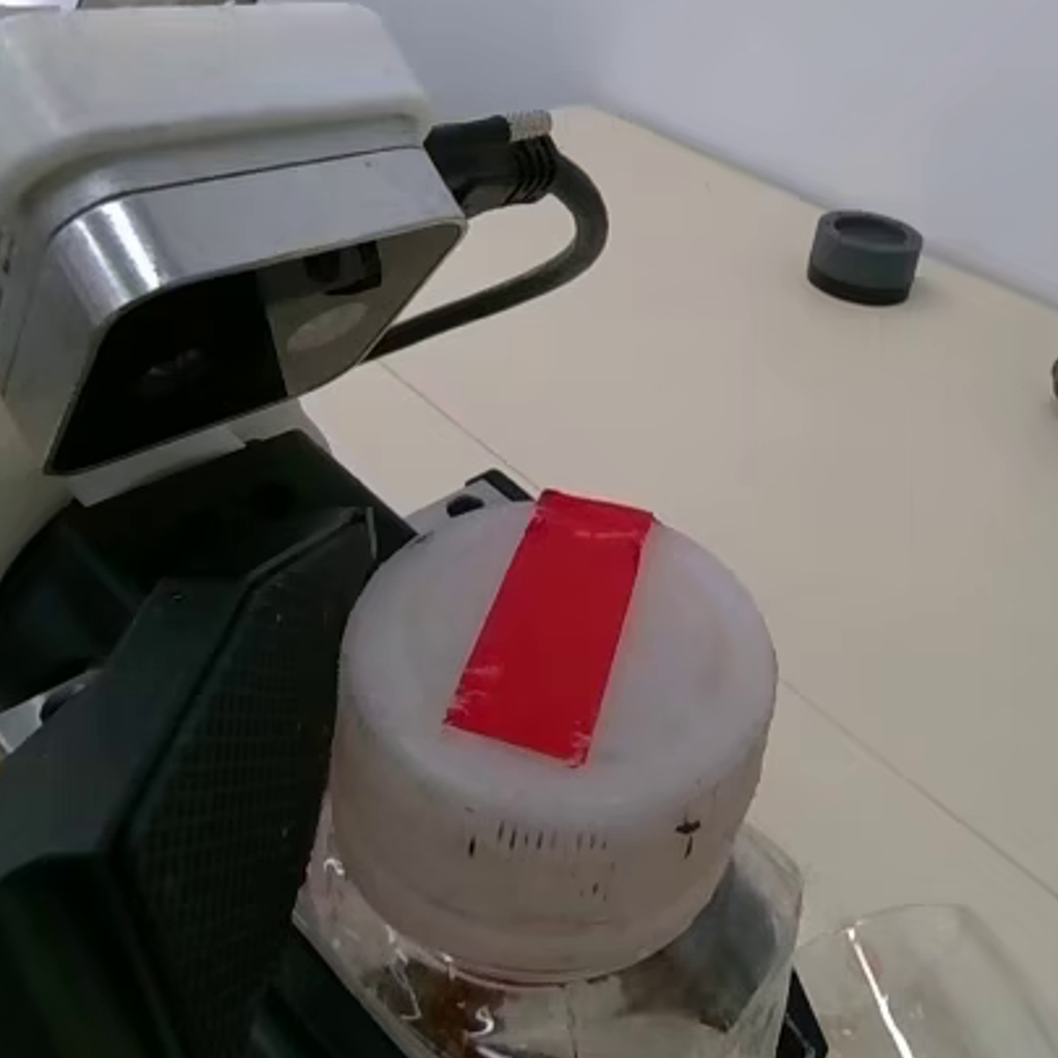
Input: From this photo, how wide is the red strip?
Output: 1.2 cm.
